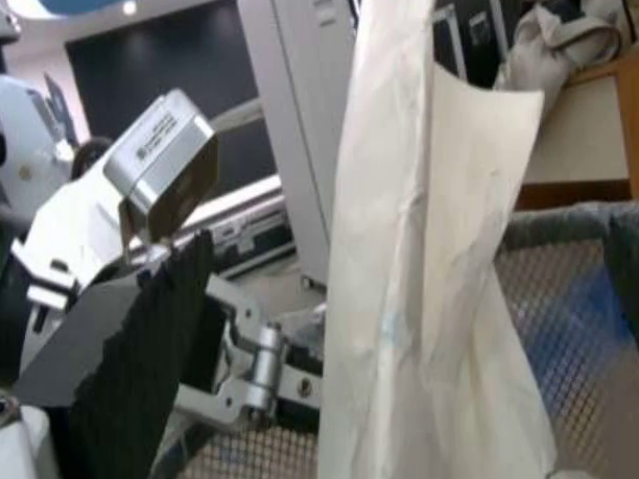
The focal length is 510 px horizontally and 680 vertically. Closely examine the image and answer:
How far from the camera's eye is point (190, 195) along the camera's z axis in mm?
221

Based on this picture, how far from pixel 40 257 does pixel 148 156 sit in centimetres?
4.7

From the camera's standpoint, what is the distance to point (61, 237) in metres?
0.185

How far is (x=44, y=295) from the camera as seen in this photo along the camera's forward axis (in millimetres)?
176

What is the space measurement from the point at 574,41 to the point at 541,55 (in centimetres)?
7.1

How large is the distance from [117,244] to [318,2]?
1871mm

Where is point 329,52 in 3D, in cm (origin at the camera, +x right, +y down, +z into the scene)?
(4.5, -53.6, 196.5)

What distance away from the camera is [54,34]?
587.8cm

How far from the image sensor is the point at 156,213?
0.203m

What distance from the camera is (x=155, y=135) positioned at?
0.681 feet

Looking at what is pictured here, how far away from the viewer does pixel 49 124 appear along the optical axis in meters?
1.637

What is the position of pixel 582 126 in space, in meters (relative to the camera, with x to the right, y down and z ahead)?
(0.540, -0.174, 0.996)

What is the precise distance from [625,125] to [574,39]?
0.164 meters

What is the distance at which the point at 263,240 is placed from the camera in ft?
10.953

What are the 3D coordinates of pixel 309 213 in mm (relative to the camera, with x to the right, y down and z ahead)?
(-33, -81, 2138)

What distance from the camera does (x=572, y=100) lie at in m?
1.001
